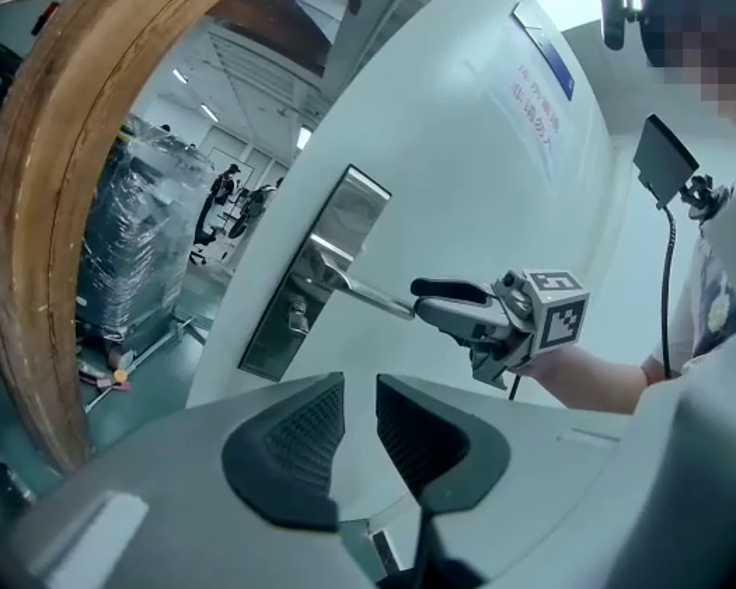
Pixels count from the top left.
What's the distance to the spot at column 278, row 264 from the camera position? 25 centimeters
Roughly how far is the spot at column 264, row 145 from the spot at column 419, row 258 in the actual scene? 439 centimeters
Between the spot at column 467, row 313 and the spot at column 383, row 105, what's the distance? 28 centimeters
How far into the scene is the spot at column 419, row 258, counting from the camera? 31 centimeters
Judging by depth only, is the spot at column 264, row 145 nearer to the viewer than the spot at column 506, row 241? no
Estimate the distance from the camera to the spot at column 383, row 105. 21 centimeters
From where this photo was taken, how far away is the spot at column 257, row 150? 309 centimeters
